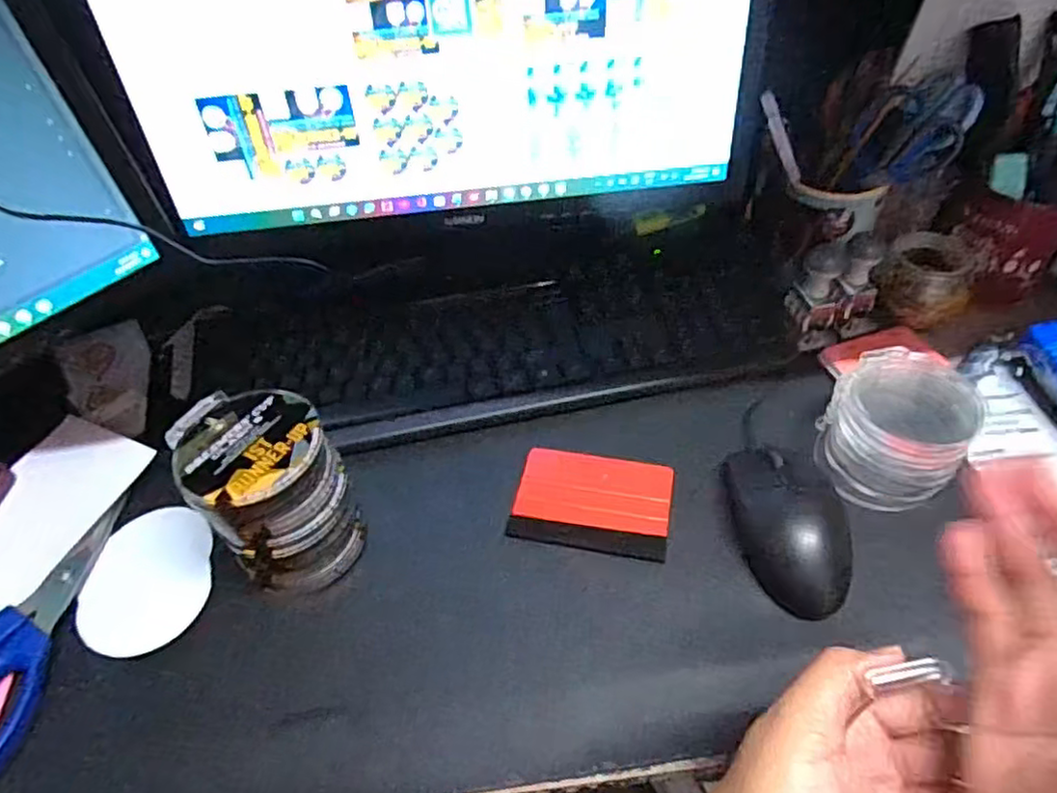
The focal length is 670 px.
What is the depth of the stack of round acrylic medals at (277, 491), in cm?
39.2
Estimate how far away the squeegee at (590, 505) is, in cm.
43.6
